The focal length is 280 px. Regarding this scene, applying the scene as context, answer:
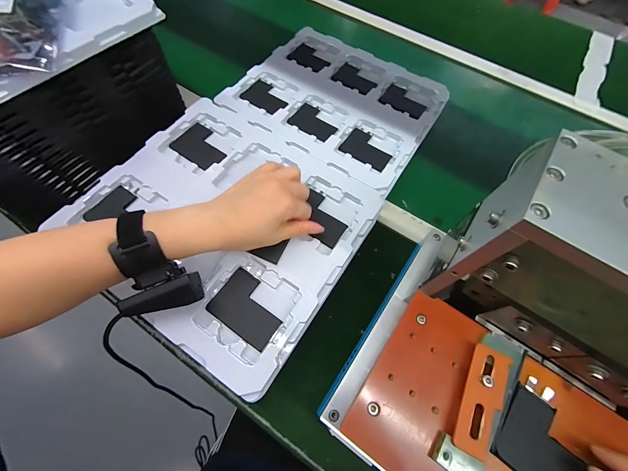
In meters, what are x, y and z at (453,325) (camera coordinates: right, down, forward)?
(0.124, 0.080, 0.251)

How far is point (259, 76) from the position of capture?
1.636 feet

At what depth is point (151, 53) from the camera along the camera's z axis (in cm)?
38.5

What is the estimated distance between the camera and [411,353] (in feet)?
0.793

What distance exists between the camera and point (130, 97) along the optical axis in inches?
15.64

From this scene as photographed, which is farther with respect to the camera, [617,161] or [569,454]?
[569,454]

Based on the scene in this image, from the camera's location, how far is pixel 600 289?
0.491 feet

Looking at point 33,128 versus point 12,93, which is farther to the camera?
point 33,128

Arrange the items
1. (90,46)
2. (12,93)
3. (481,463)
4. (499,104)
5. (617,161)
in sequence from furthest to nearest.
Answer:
1. (499,104)
2. (90,46)
3. (12,93)
4. (481,463)
5. (617,161)

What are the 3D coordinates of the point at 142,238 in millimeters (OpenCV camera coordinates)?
(-145, 3, 236)

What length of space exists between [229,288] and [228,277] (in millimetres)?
12

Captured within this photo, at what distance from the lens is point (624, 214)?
0.483 ft

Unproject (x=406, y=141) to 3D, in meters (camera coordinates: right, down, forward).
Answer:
(0.147, -0.151, 0.448)

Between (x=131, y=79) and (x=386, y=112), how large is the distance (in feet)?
1.264

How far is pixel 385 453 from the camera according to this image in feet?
0.698

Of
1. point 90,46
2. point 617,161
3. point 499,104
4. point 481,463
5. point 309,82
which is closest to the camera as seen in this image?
point 617,161

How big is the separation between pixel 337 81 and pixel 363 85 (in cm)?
4.7

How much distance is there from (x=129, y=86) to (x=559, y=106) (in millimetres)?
751

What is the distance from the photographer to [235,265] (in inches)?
12.61

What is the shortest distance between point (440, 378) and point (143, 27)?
515mm

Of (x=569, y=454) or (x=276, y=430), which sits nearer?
(x=569, y=454)

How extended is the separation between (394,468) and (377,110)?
47.5 cm

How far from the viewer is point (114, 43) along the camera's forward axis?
33.8 cm
